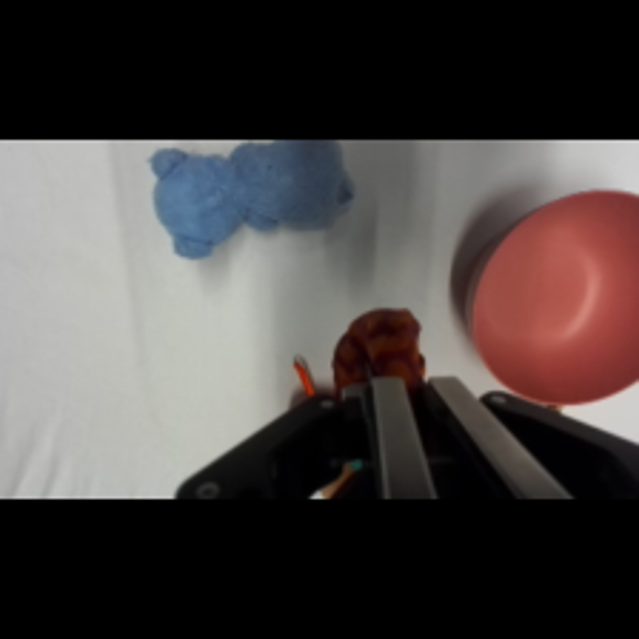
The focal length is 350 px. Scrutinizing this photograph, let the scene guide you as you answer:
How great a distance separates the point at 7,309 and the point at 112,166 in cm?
17.9

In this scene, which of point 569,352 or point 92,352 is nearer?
point 569,352

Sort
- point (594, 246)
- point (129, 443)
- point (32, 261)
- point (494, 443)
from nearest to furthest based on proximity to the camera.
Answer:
1. point (494, 443)
2. point (594, 246)
3. point (32, 261)
4. point (129, 443)

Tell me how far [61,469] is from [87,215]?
0.279m

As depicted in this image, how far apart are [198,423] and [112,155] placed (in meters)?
0.269

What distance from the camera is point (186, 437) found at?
1.220 ft

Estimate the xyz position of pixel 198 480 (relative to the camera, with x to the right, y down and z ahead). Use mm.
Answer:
(-29, 37, 81)

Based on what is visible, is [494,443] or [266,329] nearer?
[494,443]

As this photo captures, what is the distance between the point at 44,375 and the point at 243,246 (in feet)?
0.819

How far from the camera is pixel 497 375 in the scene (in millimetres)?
290

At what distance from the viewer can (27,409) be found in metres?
0.365

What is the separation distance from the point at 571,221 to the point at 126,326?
1.373 feet

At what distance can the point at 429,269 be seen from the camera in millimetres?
328

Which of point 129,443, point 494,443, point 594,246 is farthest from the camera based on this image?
point 129,443

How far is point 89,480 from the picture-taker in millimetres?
385

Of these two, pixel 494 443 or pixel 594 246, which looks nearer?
pixel 494 443

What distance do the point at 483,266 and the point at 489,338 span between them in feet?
0.246

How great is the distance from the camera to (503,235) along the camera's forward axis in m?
0.266

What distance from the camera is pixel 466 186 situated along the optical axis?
1.016 ft

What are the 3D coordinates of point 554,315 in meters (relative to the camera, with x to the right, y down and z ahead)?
(0.221, -0.008, 0.326)

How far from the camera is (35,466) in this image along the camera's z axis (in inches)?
15.01

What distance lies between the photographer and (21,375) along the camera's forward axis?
0.356 meters

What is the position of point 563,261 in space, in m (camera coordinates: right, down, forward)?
(0.221, -0.057, 0.314)
